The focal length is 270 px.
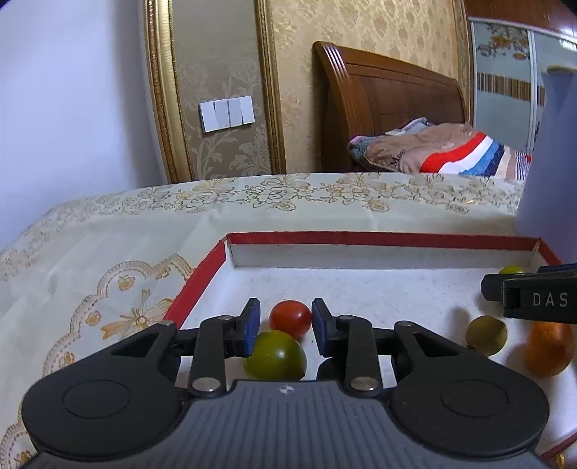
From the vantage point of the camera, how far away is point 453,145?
3.313ft

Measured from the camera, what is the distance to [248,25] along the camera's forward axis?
0.66 metres

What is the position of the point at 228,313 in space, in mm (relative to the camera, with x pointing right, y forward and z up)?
(-45, 201, -57)

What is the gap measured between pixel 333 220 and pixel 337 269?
97 millimetres

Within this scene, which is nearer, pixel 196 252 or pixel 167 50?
pixel 196 252

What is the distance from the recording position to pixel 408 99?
123.6 cm

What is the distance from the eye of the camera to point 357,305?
0.647 feet

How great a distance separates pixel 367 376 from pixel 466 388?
0.03 meters

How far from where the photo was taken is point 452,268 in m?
0.22

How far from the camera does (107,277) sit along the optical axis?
24.9 cm

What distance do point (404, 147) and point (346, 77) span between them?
0.37 m

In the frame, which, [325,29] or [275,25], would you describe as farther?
[325,29]

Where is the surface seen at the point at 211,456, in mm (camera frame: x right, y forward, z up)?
(-14, 37, -41)

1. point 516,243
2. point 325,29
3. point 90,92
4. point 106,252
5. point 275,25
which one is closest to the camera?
point 516,243

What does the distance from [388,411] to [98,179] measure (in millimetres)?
863

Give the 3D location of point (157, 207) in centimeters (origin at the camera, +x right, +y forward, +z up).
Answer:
(-20.6, 39.8, 5.3)

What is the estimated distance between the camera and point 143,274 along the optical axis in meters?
0.25

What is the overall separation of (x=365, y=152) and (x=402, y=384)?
0.97 m

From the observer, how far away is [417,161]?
80.8 centimetres

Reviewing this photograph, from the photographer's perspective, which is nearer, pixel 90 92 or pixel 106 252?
pixel 106 252

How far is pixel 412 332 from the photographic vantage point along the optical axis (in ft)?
0.28

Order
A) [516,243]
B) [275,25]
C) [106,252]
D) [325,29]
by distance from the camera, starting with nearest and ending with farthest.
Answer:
[516,243] → [106,252] → [275,25] → [325,29]

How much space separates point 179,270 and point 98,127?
660 mm
